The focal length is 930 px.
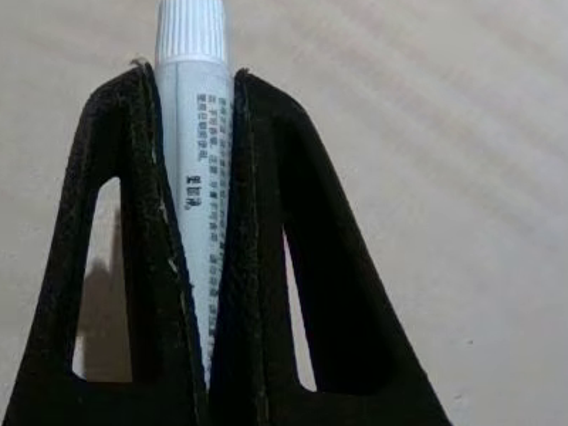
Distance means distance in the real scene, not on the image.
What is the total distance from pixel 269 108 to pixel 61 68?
87mm

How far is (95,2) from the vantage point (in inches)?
7.72

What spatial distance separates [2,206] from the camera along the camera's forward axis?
0.567 feet

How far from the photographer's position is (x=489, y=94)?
20.7cm

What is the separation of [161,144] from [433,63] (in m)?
0.11

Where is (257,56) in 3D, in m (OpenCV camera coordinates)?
(-0.006, -0.033, 0.198)

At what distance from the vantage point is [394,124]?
0.20 meters

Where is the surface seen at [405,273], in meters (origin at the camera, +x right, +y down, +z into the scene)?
(0.022, 0.011, 0.186)

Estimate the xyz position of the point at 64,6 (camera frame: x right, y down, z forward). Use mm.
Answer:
(-48, -45, 194)

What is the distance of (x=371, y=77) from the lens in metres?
0.20

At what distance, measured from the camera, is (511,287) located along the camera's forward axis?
0.621ft

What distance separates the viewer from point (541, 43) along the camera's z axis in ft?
0.70

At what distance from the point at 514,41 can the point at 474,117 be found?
0.02m

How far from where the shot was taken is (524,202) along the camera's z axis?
0.648 ft

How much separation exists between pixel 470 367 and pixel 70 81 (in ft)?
0.31

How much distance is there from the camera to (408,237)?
189 millimetres
